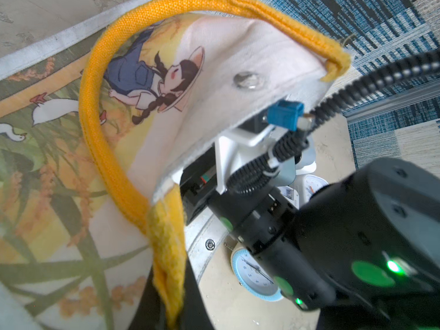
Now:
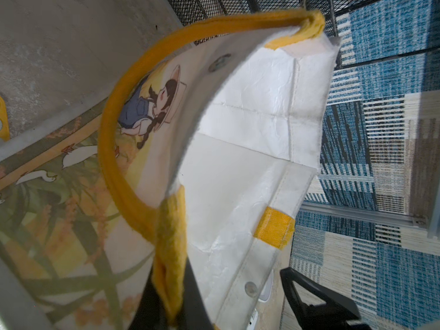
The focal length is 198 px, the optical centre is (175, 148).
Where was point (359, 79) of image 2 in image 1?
out of view
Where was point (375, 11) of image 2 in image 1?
out of view
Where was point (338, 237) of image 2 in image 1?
[414, 129]
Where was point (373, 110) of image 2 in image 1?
out of view
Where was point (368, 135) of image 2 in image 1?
out of view
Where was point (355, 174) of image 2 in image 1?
[399, 33]
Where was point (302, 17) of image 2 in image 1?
moved
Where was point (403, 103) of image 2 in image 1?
out of view
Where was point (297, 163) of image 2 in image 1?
out of view
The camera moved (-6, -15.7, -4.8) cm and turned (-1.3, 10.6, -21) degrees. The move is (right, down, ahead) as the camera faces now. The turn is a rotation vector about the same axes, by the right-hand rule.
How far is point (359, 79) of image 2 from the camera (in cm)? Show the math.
In image 1: out of view, so can't triangulate
Estimated depth ≈ 39.7 cm
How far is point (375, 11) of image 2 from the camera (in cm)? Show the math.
In image 1: out of view, so can't triangulate
Estimated depth ≈ 30.6 cm
